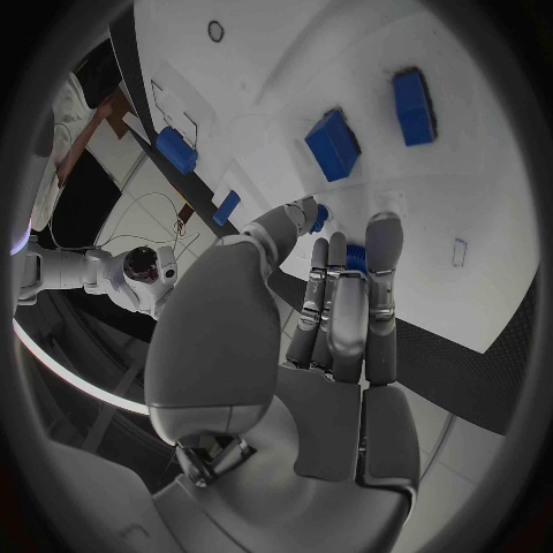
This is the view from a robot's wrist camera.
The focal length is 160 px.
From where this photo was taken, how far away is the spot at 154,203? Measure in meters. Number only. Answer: 1.100
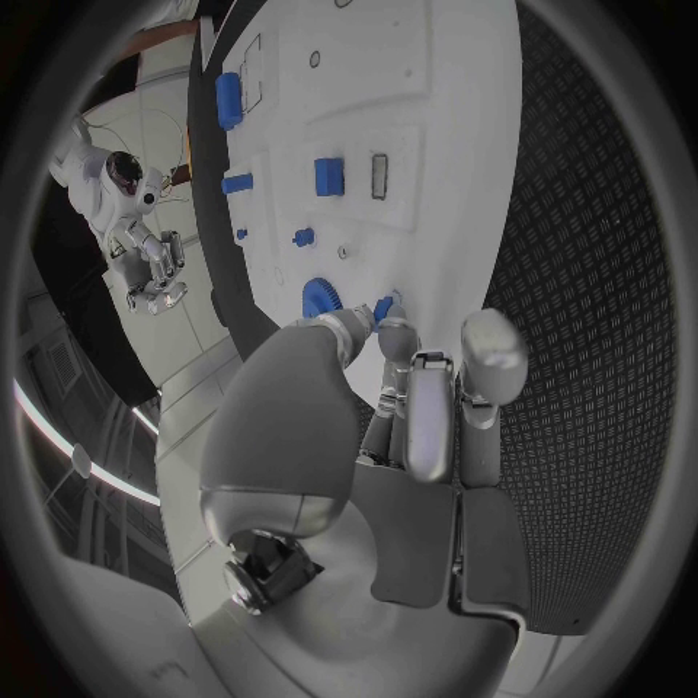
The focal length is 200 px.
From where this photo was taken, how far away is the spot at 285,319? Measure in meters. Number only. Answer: 0.298
